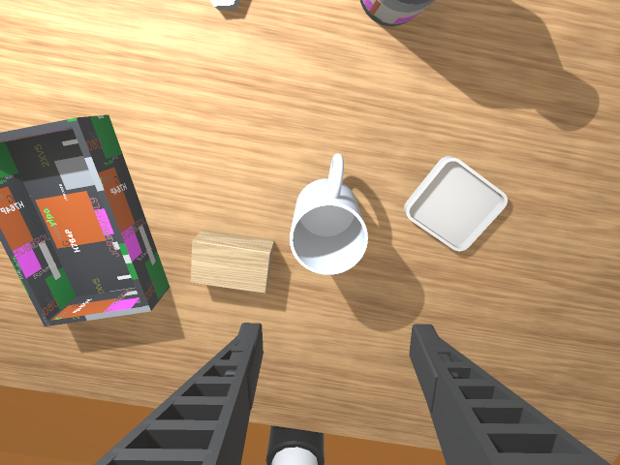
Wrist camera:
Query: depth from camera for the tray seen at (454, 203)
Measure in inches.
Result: 16.5 in.
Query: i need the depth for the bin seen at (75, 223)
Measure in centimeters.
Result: The bin seen at (75, 223) sits about 43.9 cm away.
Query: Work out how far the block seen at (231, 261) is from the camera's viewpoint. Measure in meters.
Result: 0.413 m, roughly.
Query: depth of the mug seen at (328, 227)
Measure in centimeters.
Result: It's about 43.3 cm away.
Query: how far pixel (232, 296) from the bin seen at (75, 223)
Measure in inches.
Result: Somewhere around 8.3 in.
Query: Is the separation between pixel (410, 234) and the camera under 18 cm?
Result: no
